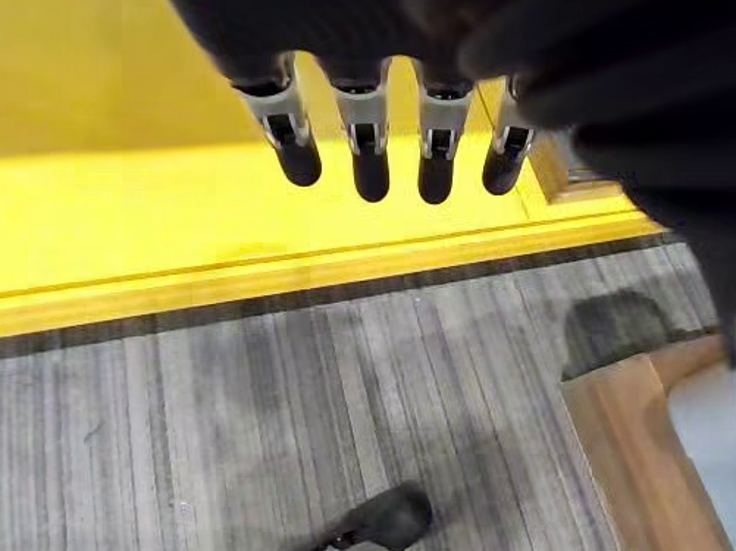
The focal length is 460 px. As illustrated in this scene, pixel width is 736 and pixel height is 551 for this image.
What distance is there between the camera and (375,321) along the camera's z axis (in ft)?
2.06

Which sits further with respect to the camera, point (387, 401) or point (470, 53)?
point (387, 401)

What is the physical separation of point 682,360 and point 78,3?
0.75m

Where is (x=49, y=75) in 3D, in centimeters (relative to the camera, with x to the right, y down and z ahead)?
(-30.1, -19.0, 47.6)

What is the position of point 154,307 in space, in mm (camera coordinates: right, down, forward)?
(-194, 30, 442)

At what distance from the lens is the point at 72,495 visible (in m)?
0.51

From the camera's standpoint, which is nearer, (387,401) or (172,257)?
(172,257)

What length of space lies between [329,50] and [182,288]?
37.0 centimetres

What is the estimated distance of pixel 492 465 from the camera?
22.61 inches

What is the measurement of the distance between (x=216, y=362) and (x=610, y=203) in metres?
0.51

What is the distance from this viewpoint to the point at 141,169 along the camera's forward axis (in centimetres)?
44.7

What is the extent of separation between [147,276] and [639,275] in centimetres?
70.0

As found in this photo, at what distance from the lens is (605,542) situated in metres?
0.55

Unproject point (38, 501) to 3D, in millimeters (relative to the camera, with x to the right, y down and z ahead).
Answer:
(-341, 237, 504)

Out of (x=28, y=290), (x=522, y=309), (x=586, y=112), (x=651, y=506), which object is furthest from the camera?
(x=522, y=309)

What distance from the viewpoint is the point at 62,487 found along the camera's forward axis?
1.680ft

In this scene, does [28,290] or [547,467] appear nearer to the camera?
[28,290]

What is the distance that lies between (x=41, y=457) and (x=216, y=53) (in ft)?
1.87

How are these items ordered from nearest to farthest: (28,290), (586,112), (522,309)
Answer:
(586,112) < (28,290) < (522,309)

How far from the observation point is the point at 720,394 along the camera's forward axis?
40.9 centimetres

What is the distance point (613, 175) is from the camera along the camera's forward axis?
2.70 inches

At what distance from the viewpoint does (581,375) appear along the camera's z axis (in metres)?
0.64
